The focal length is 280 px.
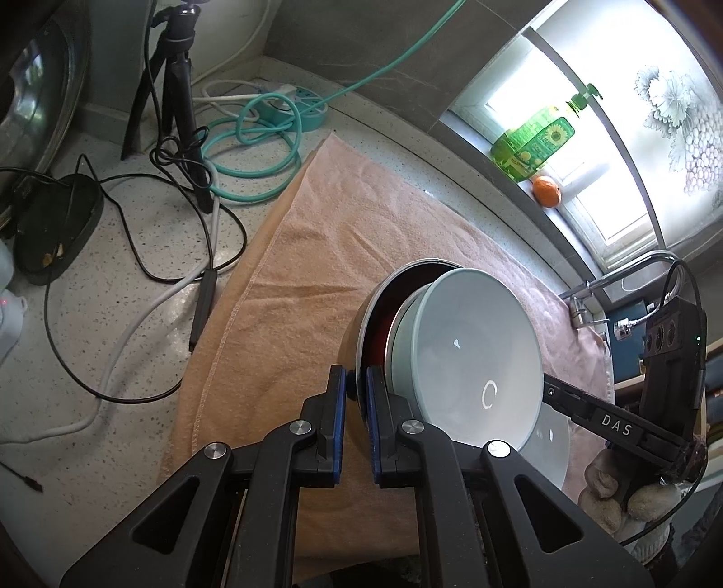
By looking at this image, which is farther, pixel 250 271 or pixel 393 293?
pixel 250 271

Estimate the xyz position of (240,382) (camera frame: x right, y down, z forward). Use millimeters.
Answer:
(-82, 58, 180)

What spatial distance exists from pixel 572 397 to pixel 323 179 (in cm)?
30.0

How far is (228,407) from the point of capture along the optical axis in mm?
169

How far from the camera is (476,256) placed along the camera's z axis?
0.368 metres

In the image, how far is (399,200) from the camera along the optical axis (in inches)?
13.13

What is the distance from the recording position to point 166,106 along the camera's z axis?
7.64 inches

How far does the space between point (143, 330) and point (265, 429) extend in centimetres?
13.4

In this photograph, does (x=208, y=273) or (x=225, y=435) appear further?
(x=208, y=273)

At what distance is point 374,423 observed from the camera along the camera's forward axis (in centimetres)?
8.3

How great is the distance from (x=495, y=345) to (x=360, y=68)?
48.2 centimetres

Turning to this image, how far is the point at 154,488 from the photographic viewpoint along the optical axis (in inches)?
5.40

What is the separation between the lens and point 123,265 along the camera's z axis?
19.0cm

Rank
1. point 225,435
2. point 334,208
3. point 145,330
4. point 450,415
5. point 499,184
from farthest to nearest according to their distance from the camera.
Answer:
point 499,184 > point 334,208 > point 145,330 > point 225,435 > point 450,415

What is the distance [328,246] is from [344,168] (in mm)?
123

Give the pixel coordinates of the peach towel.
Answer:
(326, 253)

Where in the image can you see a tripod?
(176, 91)

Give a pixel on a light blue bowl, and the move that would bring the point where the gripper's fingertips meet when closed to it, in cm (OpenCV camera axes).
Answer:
[470,357], offset (7.0, 0.0, 2.7)

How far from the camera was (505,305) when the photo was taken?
16.3 centimetres

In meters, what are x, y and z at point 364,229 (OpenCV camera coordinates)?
(0.008, -0.074, 0.283)
